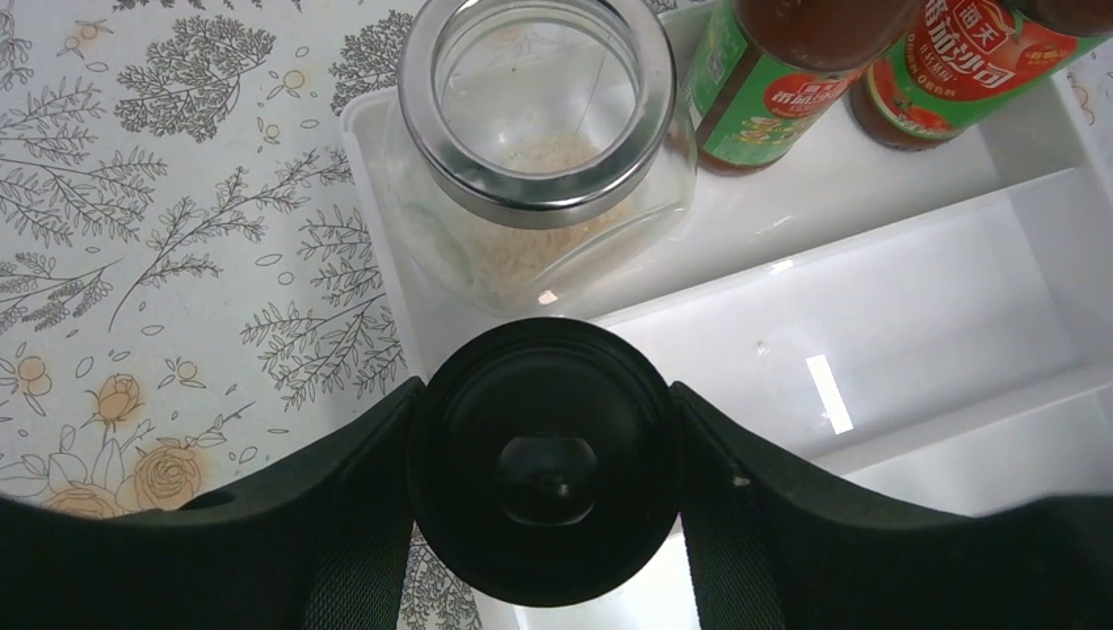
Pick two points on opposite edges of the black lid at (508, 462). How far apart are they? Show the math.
True size ≈ 5.6 cm
Endpoints: (408, 462), (681, 462)
Apparent size = 681 - 408 = 273 px
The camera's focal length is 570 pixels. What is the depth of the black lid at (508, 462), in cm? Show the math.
Depth = focal length * true size / apparent size = 570 * 5.6 / 273 = 11.7 cm
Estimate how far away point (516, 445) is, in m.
0.114
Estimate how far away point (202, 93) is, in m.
0.249
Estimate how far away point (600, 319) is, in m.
0.235
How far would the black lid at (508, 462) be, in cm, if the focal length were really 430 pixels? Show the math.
Depth = focal length * true size / apparent size = 430 * 5.6 / 273 = 8.8 cm
